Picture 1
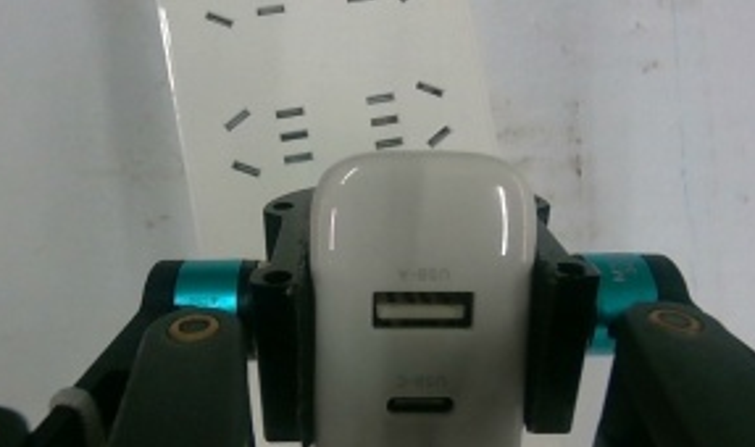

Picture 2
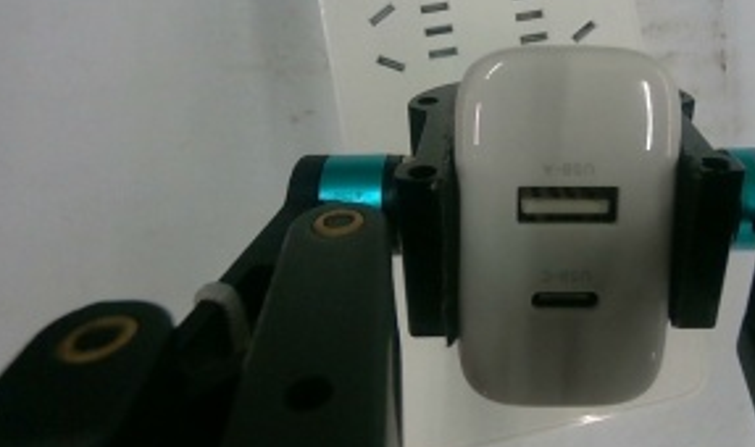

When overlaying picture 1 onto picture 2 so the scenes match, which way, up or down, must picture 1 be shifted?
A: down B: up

B

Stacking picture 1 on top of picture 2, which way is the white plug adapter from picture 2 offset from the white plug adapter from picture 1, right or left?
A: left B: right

B

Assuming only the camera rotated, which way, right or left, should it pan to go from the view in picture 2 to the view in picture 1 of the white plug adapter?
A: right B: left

A

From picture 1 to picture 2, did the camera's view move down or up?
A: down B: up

A

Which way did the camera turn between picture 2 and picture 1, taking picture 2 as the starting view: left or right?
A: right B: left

A

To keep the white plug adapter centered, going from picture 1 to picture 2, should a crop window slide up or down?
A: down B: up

B

